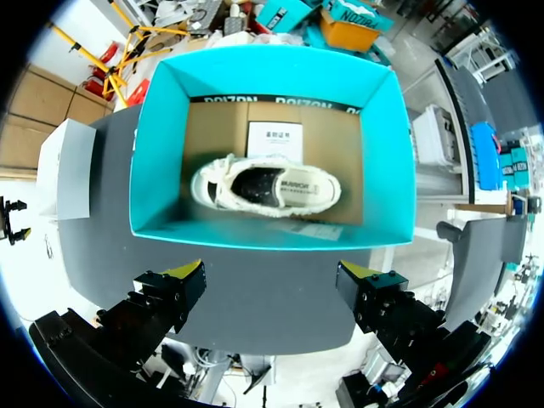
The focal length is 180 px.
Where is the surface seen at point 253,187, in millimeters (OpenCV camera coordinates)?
(-27, -21, 271)

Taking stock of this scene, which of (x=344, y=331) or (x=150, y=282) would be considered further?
(x=344, y=331)

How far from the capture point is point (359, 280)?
8.2 centimetres

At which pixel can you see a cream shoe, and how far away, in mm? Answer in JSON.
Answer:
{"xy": [267, 186], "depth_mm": 260}

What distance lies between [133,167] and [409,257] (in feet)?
2.547

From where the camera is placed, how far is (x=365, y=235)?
0.241m

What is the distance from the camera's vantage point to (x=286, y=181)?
0.306 metres

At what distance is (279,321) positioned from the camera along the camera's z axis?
353 millimetres

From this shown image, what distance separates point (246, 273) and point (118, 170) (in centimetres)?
42.8

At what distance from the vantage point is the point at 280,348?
354mm

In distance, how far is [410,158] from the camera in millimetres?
199

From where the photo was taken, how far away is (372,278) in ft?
0.254

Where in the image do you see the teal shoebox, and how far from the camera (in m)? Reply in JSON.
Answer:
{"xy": [162, 154], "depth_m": 0.265}

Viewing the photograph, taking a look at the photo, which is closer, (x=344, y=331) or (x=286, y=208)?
(x=286, y=208)

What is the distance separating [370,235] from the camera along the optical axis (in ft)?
0.767

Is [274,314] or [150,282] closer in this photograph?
[150,282]

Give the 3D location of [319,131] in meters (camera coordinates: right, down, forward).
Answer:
(0.099, -0.145, 0.344)

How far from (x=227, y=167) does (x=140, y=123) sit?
0.509ft

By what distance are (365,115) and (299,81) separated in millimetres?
160
